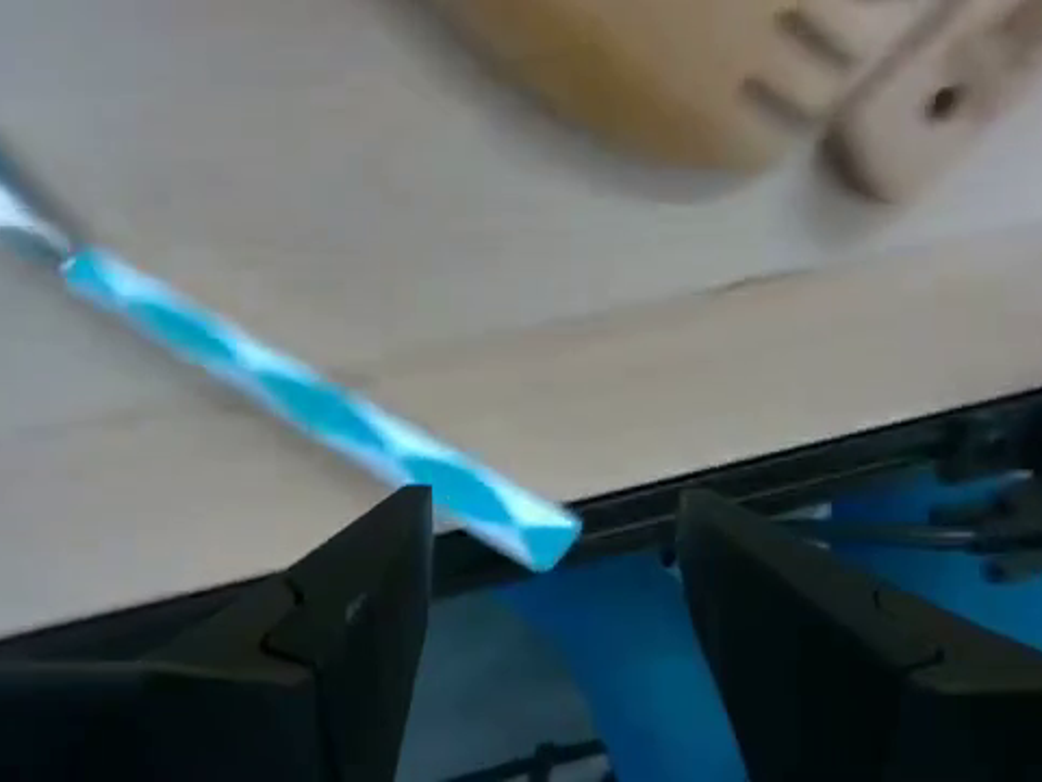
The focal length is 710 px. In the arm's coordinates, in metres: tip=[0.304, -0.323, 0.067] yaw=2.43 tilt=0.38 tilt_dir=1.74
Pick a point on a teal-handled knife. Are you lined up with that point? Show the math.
Teal-handled knife: at (270, 392)
Where the gripper would land: (469, 362)
Offset right in the image: about -0.041 m
Offset up in the image: about 0.003 m
Image right, in the arm's axes = (cos(yaw), sin(yaw)) = (cos(2.43), sin(2.43)) = (-0.757, 0.653)
Image up, in the arm's axes = (-sin(yaw), cos(yaw)) = (-0.653, -0.757)
Move = offset right * image right + offset up * image up = -0.041 * (-0.757, 0.653) + 0.003 * (-0.653, -0.757) = (0.029, -0.029) m
Goal = tip + move = (0.304, -0.323) + (0.029, -0.029) = (0.333, -0.352) m
Length of the move = sqrt(0.029^2 + (-0.029)^2) = 0.041 m
Lined up (within 0.02 m)? 0.041 >= 0.02, so no
